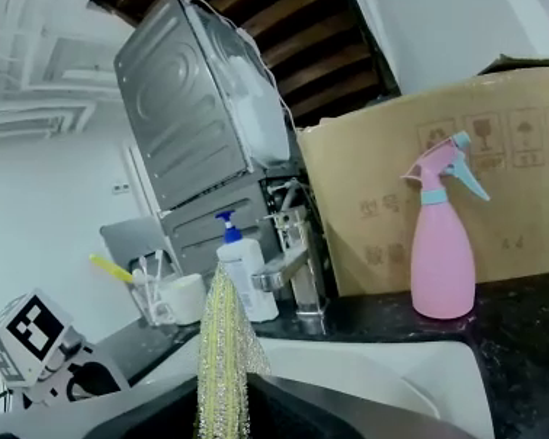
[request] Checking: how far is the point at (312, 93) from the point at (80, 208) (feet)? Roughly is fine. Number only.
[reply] 8
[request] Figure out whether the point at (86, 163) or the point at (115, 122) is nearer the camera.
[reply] point at (86, 163)
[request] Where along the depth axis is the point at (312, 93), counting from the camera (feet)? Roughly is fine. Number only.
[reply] 7
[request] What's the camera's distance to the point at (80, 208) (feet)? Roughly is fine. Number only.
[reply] 5
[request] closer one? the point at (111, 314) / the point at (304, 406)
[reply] point at (304, 406)
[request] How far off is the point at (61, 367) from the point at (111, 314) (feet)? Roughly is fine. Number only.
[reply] 7
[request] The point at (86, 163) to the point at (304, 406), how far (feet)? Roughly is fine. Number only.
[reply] 9
